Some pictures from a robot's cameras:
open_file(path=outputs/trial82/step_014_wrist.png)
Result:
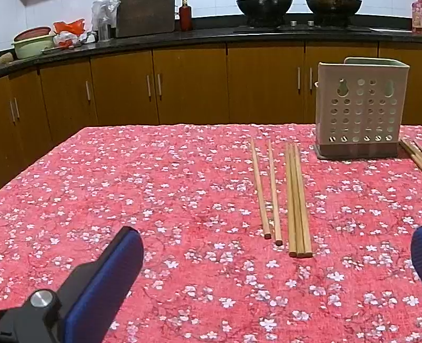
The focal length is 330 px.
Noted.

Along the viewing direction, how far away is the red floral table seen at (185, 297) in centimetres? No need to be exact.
25 cm
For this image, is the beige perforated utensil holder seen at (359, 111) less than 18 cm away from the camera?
no
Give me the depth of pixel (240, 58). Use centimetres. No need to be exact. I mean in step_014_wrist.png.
148 cm
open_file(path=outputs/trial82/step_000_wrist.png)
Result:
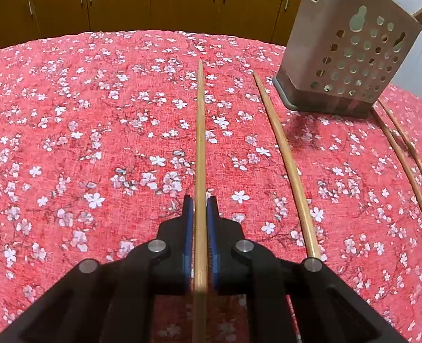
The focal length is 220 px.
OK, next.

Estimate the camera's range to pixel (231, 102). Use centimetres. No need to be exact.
19 cm
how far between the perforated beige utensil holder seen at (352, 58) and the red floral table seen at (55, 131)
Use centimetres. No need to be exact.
26 cm
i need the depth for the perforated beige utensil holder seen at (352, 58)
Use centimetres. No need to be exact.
15 cm
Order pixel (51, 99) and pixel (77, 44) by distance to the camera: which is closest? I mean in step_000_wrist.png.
pixel (51, 99)
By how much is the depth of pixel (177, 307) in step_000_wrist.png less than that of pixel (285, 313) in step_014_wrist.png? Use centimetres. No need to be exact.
13 cm
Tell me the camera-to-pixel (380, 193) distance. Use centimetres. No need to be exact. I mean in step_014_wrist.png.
35 cm
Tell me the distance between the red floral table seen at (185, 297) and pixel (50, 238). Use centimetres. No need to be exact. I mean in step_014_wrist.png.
18 cm
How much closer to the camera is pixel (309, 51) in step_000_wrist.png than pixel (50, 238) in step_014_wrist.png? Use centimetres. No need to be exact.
18 cm
